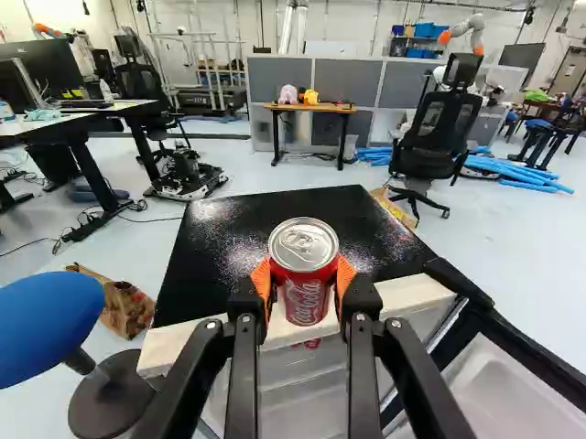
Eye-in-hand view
camera proximity the red can seen at (305,298) vs the spot at pixel (256,247) = The red can seen at (305,298).
closest to lens, the spot at pixel (369,96) or the spot at pixel (331,32) = The spot at pixel (369,96).
depth of the spot at pixel (243,380) = 0.09 meters.
sensor-to-spot at pixel (396,186) distance = 2.45 meters.
Euclidean distance the spot at pixel (256,247) to the red can seen at (305,298) = 0.24 meters.
distance camera to the spot at pixel (148,124) = 2.44 meters.
estimated depth of the spot at pixel (295,166) = 2.87 meters.
the spot at pixel (243,380) to the spot at pixel (148,124) straight line = 3.15 meters.
